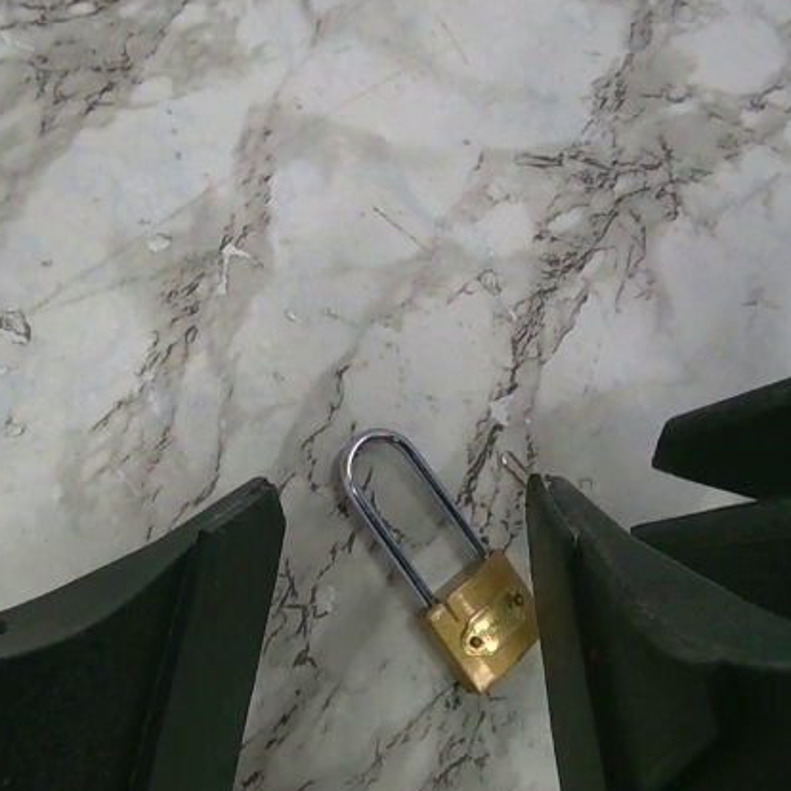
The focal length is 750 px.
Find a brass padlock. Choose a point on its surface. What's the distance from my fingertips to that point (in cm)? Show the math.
Where the fingertips would meet: pixel (402, 493), depth ≈ 14.9 cm
Brass padlock: pixel (480, 623), depth ≈ 19.7 cm
Forward = object depth - fingertip depth = 19.7 - 14.9 = 4.8 cm
Right of the fingertips ≈ 1.8 cm
Down from the fingertips ≈ 4.0 cm
Distance = √(forward² + right² + down²) = √(4.8² + 1.8² + 4.0²) = 6.5 cm
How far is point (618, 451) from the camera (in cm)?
24.8
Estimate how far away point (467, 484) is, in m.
0.219
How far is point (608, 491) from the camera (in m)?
0.241
